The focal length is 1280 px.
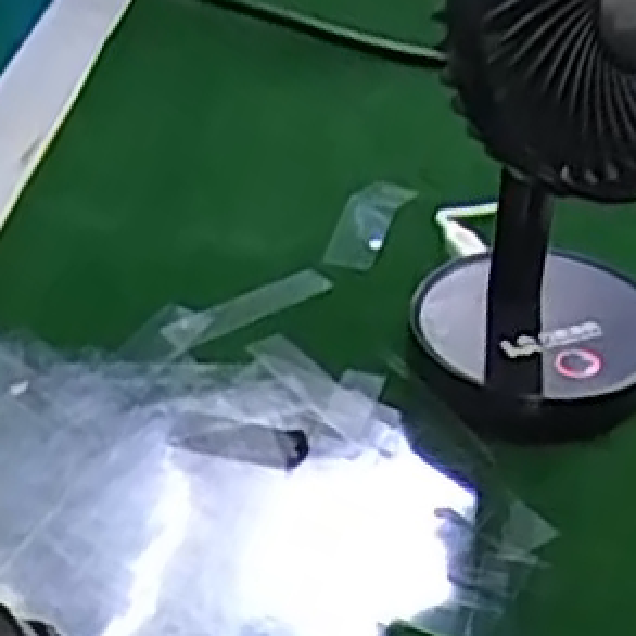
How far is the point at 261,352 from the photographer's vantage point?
470 mm

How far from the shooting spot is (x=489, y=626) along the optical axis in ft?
1.195

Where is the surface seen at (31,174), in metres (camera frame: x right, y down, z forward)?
(-0.122, -0.060, 0.576)

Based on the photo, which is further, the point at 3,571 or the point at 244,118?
the point at 244,118

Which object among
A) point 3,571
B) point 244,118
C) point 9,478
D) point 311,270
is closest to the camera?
point 3,571

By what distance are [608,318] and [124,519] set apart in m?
0.185

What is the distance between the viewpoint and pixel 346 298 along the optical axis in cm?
50.5

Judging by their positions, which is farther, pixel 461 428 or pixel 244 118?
pixel 244 118

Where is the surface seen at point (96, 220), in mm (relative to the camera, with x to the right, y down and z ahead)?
(-90, -39, 548)

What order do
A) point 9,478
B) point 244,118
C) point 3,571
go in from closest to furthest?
point 3,571 < point 9,478 < point 244,118

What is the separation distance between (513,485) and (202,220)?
0.201m

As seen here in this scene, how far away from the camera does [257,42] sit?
70.4 centimetres

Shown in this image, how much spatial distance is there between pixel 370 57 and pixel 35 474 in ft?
1.166

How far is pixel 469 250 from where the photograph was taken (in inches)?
19.44

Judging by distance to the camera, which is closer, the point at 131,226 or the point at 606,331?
the point at 606,331

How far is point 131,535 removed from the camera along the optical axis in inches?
15.23

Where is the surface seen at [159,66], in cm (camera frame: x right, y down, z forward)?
(-7.8, -12.4, 66.9)

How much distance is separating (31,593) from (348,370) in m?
0.145

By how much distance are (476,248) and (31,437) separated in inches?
7.11

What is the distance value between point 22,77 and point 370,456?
0.307 metres

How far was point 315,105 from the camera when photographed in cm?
65.6

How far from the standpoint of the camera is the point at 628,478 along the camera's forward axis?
0.417 meters

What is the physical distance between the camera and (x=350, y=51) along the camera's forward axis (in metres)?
0.705
